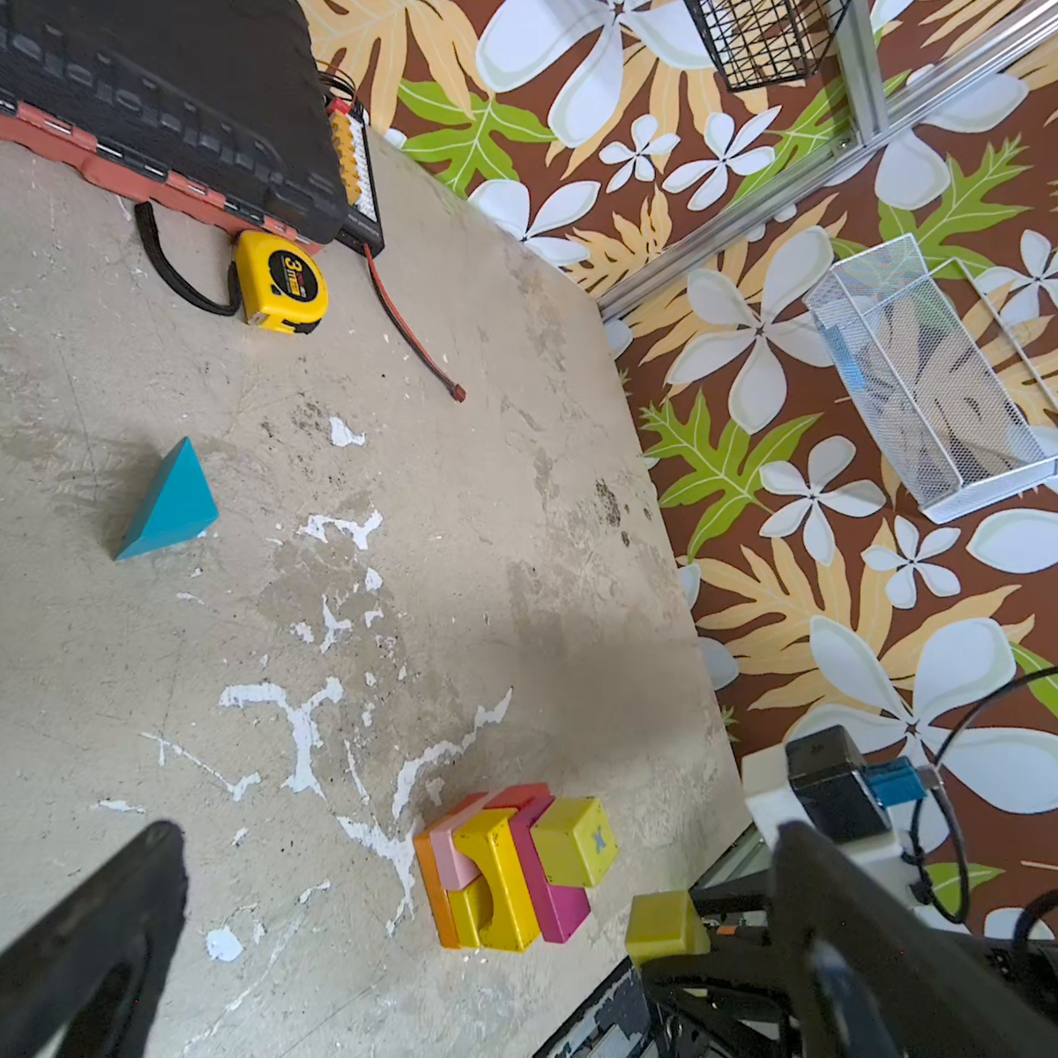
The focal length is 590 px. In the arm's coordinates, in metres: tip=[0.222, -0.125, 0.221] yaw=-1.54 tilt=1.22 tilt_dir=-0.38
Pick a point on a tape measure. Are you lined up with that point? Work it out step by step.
Tape measure: pixel (285, 295)
Going straight down, the gripper lands at: (39, 906)
Offset right in the image ~ 0.021 m
Offset up in the image ~ 0.305 m
Image right, in the arm's axes = (cos(yaw), sin(yaw)) = (cos(-1.54), sin(-1.54)) = (0.031, -1.000)
Image up, in the arm's axes = (-sin(yaw), cos(yaw)) = (1.000, 0.031)
Move = offset right * image right + offset up * image up = 0.021 * (0.031, -1.000) + 0.305 * (1.000, 0.031) = (0.306, -0.012) m
New position = tip + move = (0.222, -0.125) + (0.306, -0.012) = (0.528, -0.137) m
Distance to move = sqrt(0.306**2 + (-0.012)**2) = 0.306 m
Lined up (within 0.02 m)? 0.306 >= 0.02, so no
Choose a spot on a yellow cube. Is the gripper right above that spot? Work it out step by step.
Yellow cube: pixel (573, 831)
Going straight down, the gripper lands at: (39, 906)
Offset right in the image ~ 0.193 m
Offset up in the image ~ 0.029 m
Image right, in the arm's axes = (cos(yaw), sin(yaw)) = (cos(-1.54), sin(-1.54)) = (0.031, -1.000)
Image up, in the arm's axes = (-sin(yaw), cos(yaw)) = (1.000, 0.031)
Move = offset right * image right + offset up * image up = 0.193 * (0.031, -1.000) + 0.029 * (1.000, 0.031) = (0.035, -0.192) m
New position = tip + move = (0.222, -0.125) + (0.035, -0.192) = (0.257, -0.317) m
Distance to move = sqrt(0.035**2 + (-0.192)**2) = 0.195 m
Lined up (within 0.02 m)? 0.195 >= 0.02, so no
